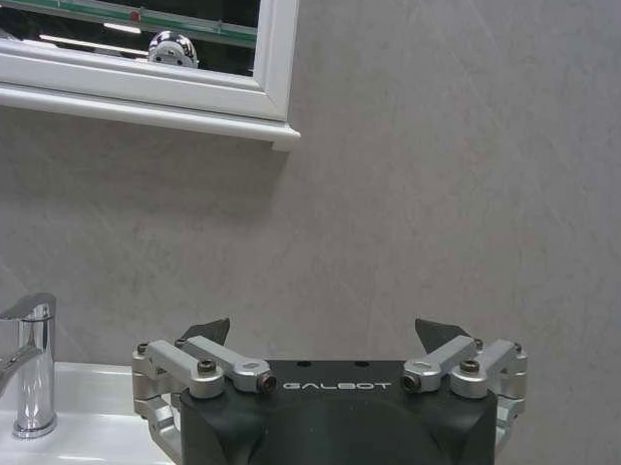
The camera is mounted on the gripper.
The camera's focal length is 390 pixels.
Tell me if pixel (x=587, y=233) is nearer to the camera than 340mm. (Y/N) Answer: N.
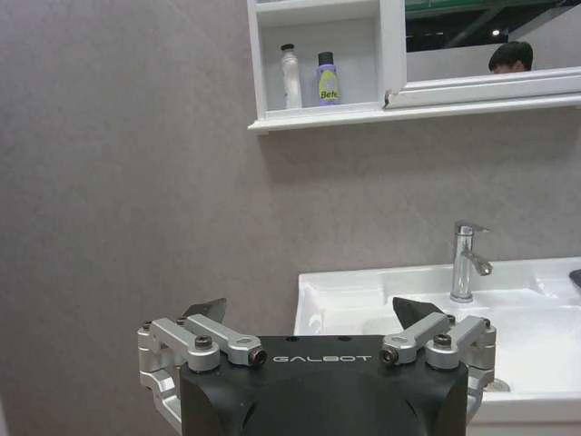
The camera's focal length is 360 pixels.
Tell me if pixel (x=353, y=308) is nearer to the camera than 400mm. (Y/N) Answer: N.
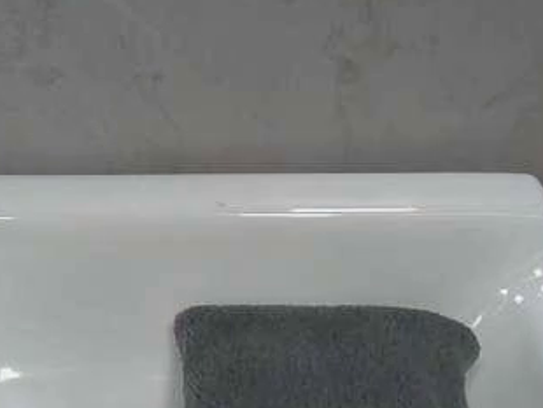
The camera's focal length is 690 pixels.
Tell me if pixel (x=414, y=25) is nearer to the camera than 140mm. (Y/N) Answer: N.
